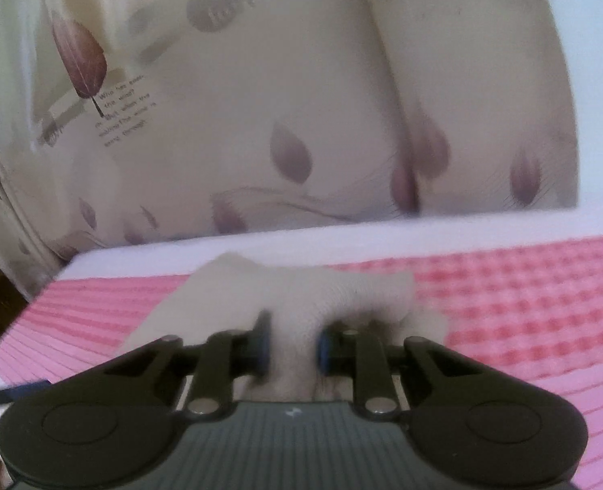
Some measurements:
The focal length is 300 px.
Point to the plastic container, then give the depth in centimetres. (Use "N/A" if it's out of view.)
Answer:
N/A
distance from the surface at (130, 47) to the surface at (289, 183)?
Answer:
31.3cm.
